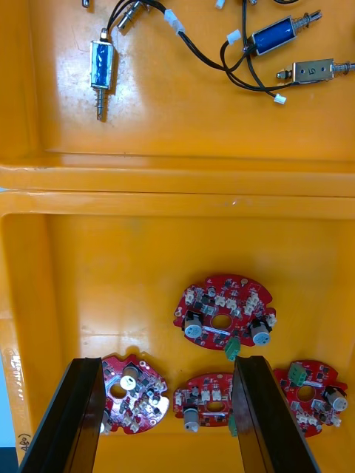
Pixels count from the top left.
Would the green block seen at 296,373 make it through a 0.03 metres-wide passage? -> yep
